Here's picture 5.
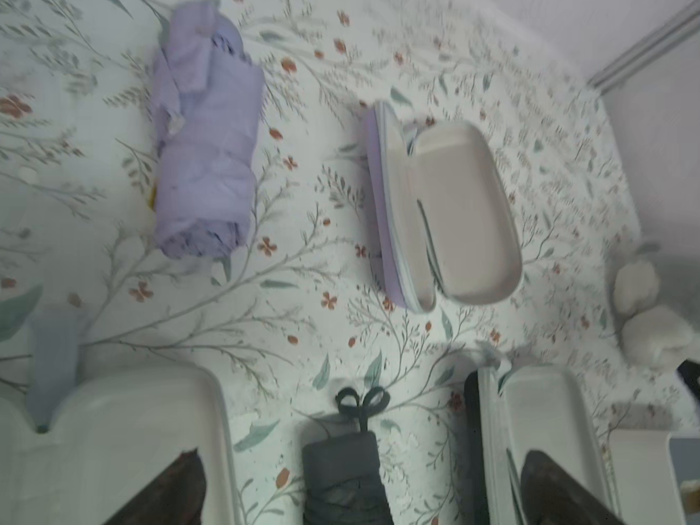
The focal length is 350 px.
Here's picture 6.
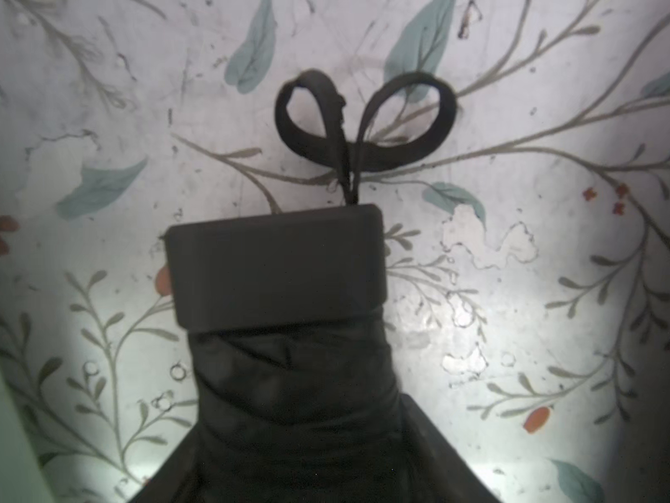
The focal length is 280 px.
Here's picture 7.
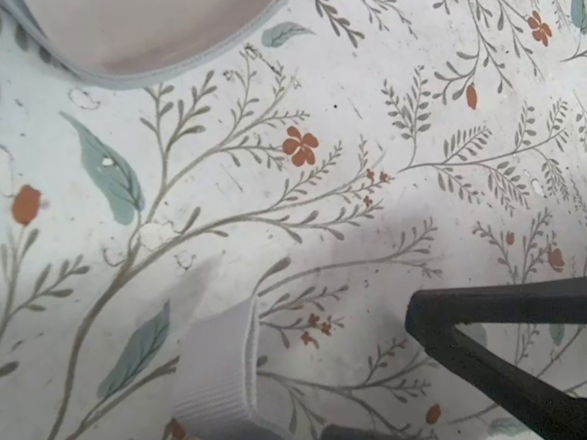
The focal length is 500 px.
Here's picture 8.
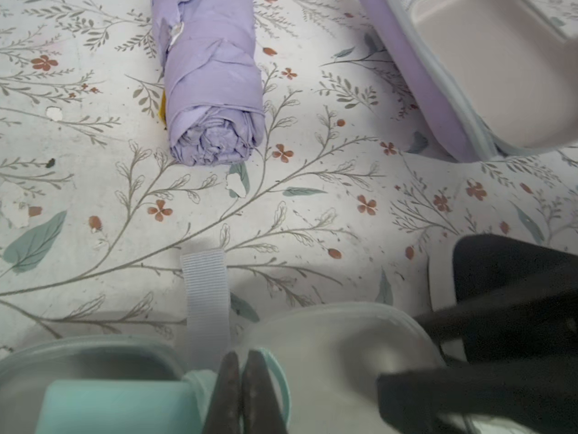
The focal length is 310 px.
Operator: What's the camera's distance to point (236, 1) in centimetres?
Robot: 18.6
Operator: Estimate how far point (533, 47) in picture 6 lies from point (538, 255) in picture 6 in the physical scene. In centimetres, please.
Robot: 5.5
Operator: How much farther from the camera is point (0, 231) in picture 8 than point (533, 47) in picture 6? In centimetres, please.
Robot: 5.0
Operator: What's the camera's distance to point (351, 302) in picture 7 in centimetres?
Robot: 16.6
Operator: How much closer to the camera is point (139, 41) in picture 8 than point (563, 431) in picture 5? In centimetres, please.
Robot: 14.7
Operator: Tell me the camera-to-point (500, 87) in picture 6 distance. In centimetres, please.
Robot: 8.1
